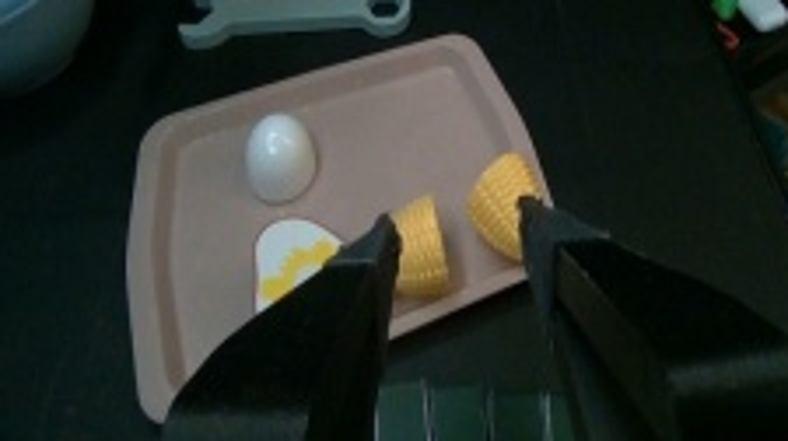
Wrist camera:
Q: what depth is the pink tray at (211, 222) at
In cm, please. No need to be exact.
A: 30cm.
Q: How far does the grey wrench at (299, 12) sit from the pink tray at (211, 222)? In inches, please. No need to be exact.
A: 5in.
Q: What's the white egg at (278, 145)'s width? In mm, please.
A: 38mm.
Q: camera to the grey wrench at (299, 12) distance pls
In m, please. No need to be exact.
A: 0.39m.
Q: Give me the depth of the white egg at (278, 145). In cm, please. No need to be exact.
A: 31cm.
